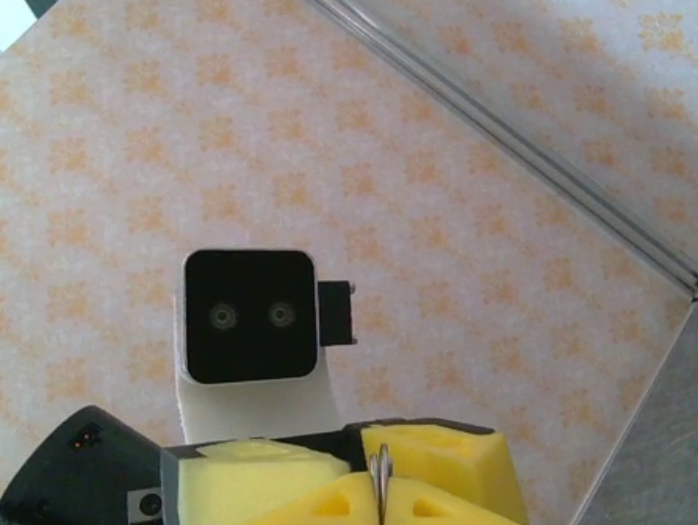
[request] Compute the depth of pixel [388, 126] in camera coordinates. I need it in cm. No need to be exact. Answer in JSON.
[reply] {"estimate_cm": 87}
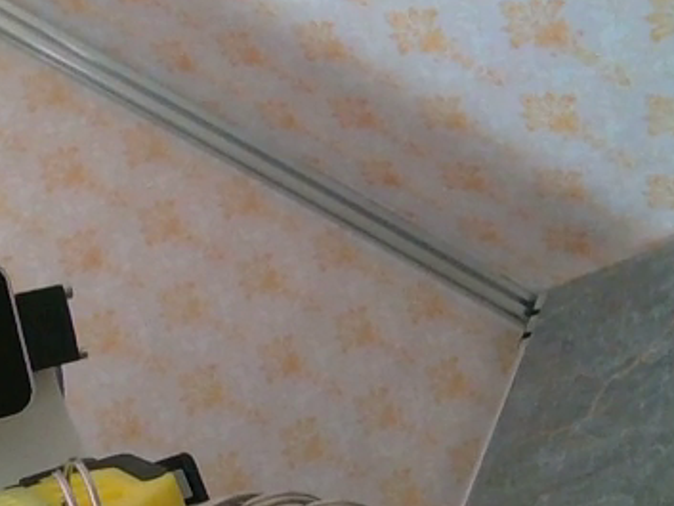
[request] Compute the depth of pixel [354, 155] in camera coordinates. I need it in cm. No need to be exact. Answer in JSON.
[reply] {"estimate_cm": 80}
